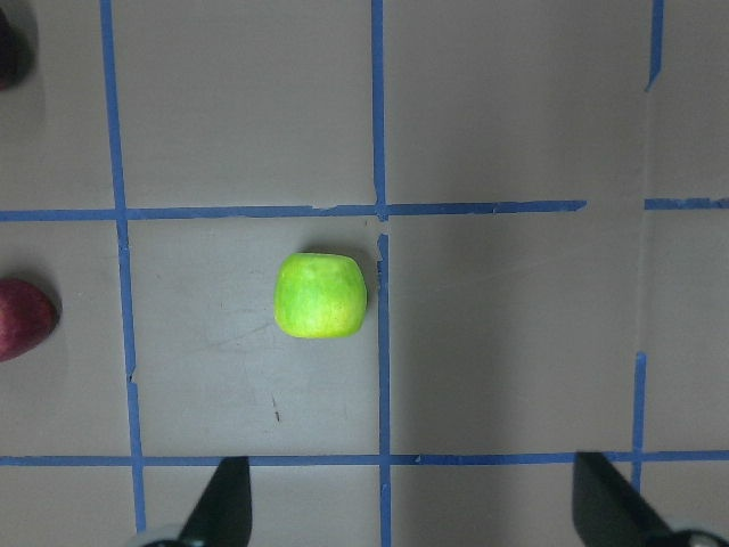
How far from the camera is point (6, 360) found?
45.5cm

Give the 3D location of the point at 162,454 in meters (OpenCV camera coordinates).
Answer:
(-0.198, 0.172, 0.510)

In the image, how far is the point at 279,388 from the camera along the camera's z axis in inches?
19.72

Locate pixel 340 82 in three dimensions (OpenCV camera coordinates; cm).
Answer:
(-2.4, -17.0, 46.6)

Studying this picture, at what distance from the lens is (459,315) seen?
48.9 cm

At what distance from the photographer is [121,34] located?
464 mm

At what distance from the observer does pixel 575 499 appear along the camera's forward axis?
0.144 metres

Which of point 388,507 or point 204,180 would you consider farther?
point 388,507

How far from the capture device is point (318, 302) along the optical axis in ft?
1.380

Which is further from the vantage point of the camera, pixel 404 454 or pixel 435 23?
pixel 404 454

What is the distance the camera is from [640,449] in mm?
502

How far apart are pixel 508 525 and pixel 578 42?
452 millimetres

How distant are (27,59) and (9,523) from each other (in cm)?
44.5

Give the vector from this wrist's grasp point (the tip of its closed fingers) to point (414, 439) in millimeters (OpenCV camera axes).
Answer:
(32, 99, 344)

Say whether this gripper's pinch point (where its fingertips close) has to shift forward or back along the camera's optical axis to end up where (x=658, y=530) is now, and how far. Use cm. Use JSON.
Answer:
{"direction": "back", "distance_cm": 5.1}

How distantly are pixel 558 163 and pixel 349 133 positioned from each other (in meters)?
0.189

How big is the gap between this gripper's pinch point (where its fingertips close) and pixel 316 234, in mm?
342

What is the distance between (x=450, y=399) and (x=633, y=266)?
207 mm

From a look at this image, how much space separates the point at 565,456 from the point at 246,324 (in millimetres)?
328

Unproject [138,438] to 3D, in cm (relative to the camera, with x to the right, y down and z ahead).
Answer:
(-22.1, 15.7, 50.9)

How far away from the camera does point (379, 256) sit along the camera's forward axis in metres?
0.485

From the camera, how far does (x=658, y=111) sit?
0.464m

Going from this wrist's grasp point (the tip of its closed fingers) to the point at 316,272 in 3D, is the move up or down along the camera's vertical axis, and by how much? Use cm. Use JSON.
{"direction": "up", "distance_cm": 6.0}

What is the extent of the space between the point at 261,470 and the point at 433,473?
6.53 inches
